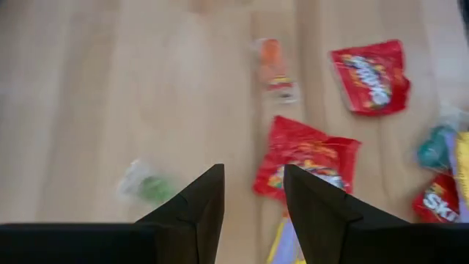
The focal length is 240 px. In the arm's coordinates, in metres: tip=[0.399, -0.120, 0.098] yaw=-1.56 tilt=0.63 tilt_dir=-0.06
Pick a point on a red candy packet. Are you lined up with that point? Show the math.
Red candy packet: at (368, 66)
Where the gripper would land if lowered vertically: (243, 188)
Error right in the picture ≈ 0.121 m
Error up in the picture ≈ 0.113 m
Picture right, in the arm's axes = (cos(yaw), sin(yaw)) = (cos(-1.56), sin(-1.56)) = (0.011, -1.000)
Picture up, in the arm's axes = (-sin(yaw), cos(yaw)) = (1.000, 0.011)
Move = error right * picture right + error up * picture up = 0.121 * (0.011, -1.000) + 0.113 * (1.000, 0.011) = (0.114, -0.120) m
New position = tip + move = (0.399, -0.120) + (0.114, -0.120) = (0.513, -0.240) m
Distance to move = sqrt(0.114^2 + (-0.120)^2) = 0.166 m
Lined up (within 0.02 m)? 0.166 >= 0.02, so no
